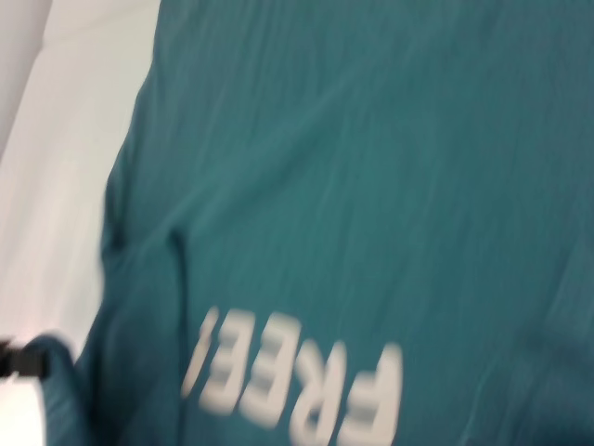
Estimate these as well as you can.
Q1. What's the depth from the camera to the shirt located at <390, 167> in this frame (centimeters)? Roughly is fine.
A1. From the viewpoint of this photo, the shirt located at <390, 167> is 33 centimetres away.

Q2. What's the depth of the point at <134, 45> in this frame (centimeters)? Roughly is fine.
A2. From the viewpoint of this photo, the point at <134, 45> is 62 centimetres away.

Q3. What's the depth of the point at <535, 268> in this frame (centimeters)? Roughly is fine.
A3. From the viewpoint of this photo, the point at <535, 268> is 26 centimetres away.

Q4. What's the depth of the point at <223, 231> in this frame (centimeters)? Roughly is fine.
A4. From the viewpoint of this photo, the point at <223, 231> is 43 centimetres away.

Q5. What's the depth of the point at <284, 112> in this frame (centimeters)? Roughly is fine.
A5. From the viewpoint of this photo, the point at <284, 112> is 41 centimetres away.

